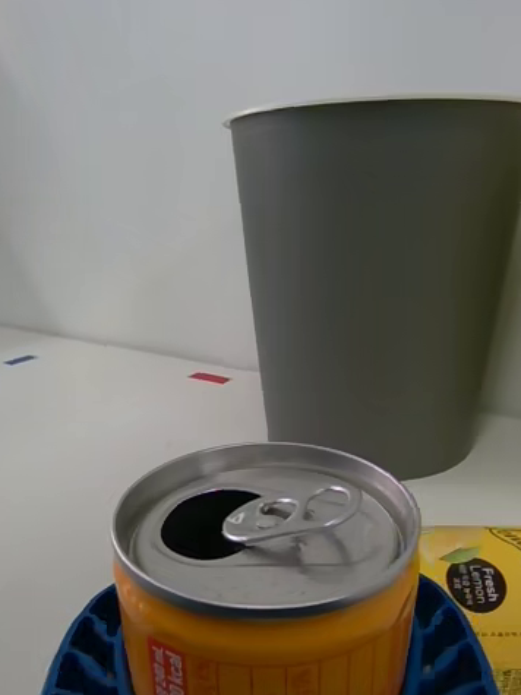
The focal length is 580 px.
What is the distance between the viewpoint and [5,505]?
0.366 m

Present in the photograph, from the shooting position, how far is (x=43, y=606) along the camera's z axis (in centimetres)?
27.1

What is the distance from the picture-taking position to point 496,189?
33.7 centimetres

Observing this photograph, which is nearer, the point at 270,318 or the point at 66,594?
the point at 66,594

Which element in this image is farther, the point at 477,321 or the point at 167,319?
the point at 167,319

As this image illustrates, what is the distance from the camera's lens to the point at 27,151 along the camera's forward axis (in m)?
0.745

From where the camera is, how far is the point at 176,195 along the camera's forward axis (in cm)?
63.1

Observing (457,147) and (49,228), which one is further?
(49,228)

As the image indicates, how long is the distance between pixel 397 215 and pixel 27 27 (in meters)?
0.582

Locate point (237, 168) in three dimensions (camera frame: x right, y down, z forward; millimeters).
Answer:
(-14, -114, 378)

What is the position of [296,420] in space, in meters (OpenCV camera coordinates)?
(0.025, 0.052, 0.401)

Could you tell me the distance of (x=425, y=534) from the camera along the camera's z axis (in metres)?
0.208

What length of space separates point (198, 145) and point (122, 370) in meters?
0.254

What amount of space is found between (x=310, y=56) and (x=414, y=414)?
32.2cm

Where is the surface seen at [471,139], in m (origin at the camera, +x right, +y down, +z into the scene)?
(0.114, -0.111, 0.315)

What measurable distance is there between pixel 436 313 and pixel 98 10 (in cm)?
50.8

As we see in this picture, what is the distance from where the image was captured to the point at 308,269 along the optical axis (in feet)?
1.163

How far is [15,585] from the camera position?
0.287m

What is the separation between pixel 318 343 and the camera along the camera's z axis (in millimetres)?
369

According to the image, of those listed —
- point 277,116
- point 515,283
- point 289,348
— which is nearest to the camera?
point 277,116

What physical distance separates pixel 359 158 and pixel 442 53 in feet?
0.629

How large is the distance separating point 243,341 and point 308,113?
1.118 ft

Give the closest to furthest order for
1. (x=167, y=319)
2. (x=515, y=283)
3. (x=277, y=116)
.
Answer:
(x=277, y=116) < (x=515, y=283) < (x=167, y=319)
